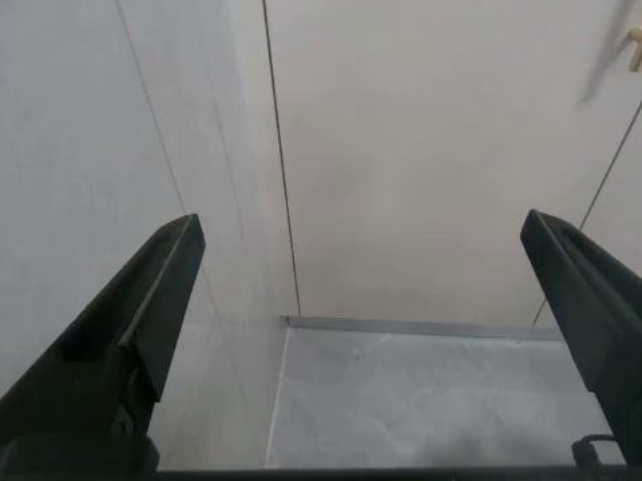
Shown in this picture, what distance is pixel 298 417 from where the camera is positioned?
0.76 m

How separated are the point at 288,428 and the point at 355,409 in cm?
12.2

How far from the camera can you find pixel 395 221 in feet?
2.24

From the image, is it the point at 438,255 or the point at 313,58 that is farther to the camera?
the point at 438,255

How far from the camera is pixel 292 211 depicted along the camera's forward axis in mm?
690

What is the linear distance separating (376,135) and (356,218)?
146 mm

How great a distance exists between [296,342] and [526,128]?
56.5 cm

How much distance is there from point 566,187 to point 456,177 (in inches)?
6.35

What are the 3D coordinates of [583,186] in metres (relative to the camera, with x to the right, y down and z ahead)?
(0.381, -0.078, 0.612)

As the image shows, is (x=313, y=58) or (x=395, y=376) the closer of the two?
(x=313, y=58)

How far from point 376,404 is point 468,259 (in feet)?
1.00

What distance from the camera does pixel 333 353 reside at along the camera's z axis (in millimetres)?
852

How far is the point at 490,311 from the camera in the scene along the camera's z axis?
810 mm

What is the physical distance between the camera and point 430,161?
607 millimetres

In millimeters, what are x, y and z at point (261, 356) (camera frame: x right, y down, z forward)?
(-90, 178, 668)

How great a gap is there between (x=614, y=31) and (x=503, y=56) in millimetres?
121

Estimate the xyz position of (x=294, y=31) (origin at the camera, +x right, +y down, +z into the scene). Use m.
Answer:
(-0.030, -0.246, 0.512)

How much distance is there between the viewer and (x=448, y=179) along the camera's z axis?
2.048ft

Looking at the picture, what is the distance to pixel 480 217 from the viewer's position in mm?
662

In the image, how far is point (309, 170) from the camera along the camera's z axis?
63.8cm

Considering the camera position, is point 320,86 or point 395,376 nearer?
point 320,86
